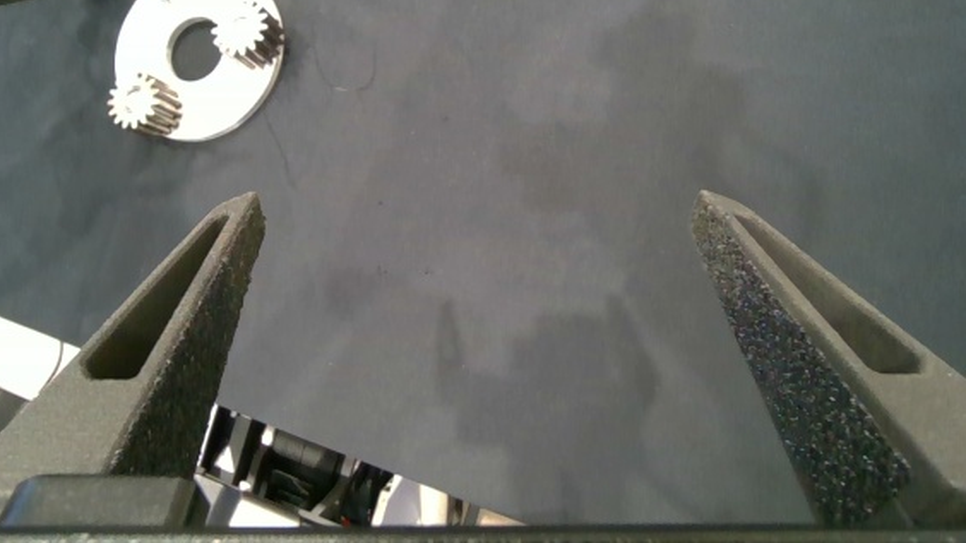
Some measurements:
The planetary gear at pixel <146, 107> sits 0.398 m from the camera.
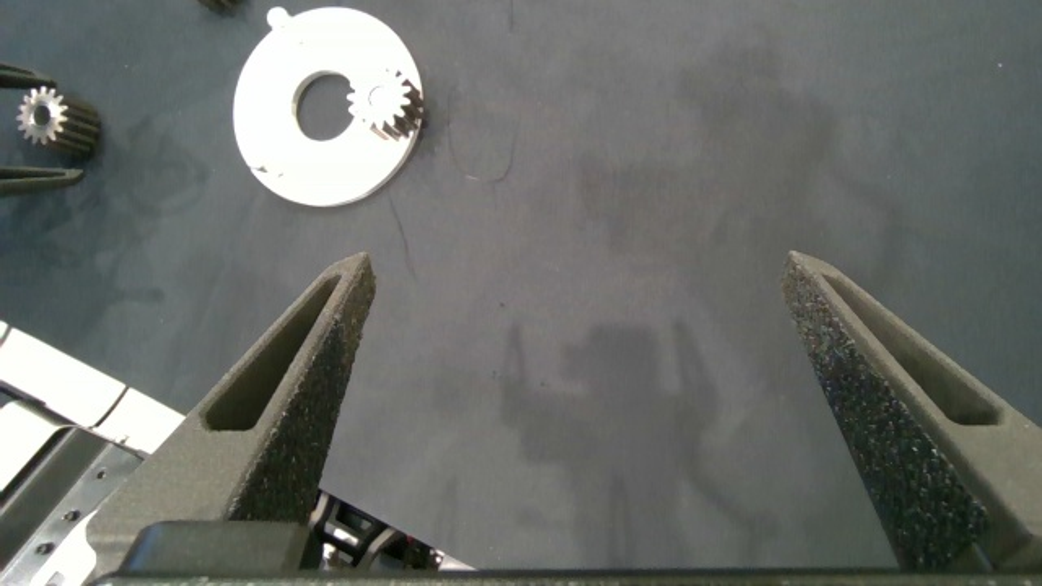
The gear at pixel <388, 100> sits 0.325 m from the camera.
